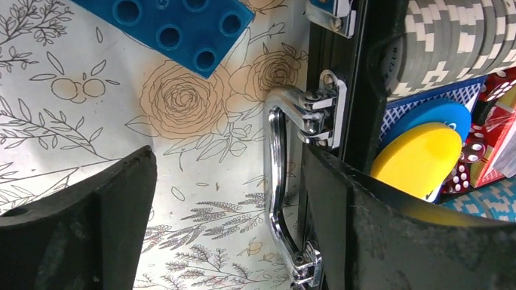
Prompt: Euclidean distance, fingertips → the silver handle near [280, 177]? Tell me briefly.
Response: It's 4.1 centimeters.

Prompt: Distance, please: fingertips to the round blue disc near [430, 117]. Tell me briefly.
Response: The gap is 9.0 centimeters.

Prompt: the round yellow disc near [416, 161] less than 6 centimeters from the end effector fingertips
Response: No.

